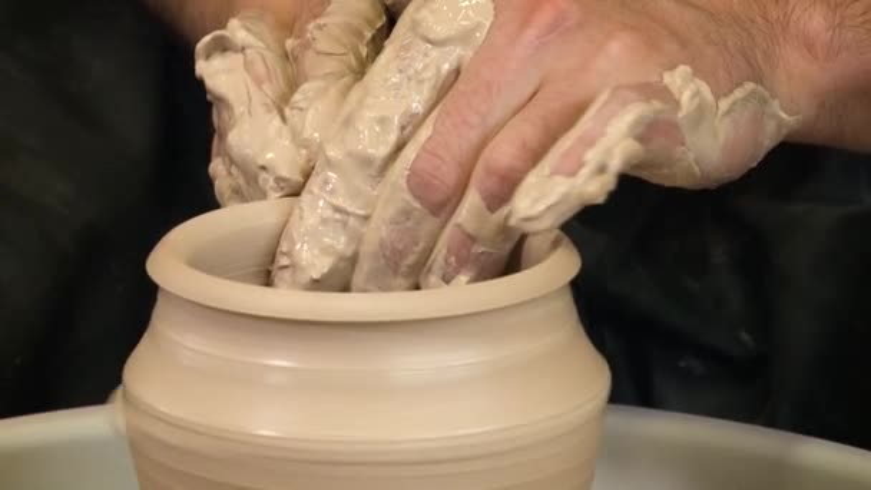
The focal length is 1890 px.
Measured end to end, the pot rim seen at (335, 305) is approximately 14.5 cm.
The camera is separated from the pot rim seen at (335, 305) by 64.2 cm.
